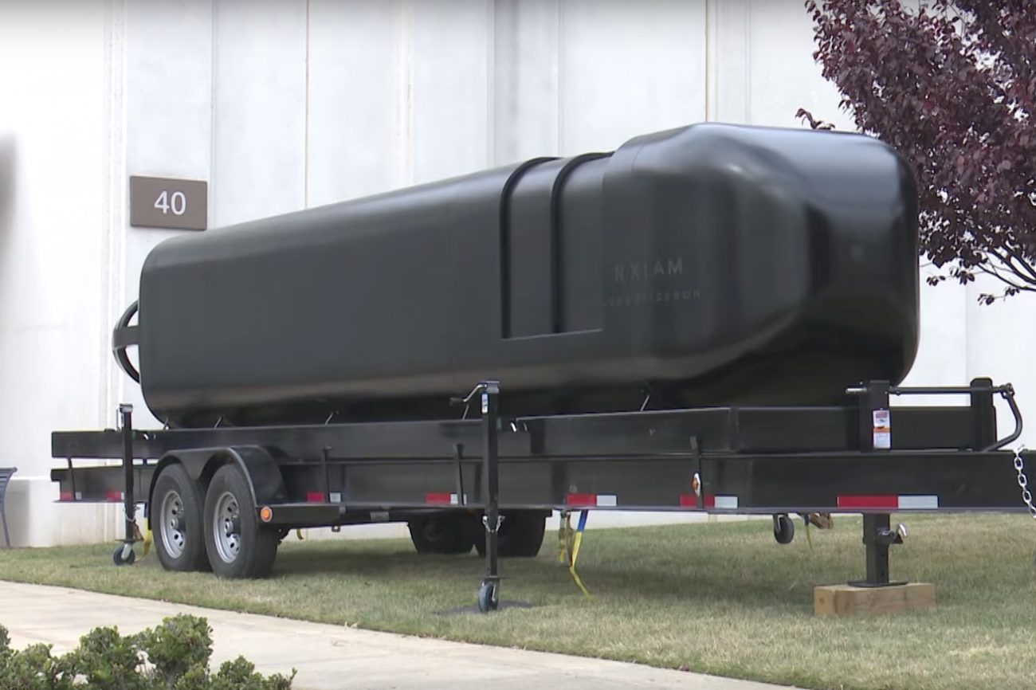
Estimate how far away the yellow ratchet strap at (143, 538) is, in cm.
1596.9
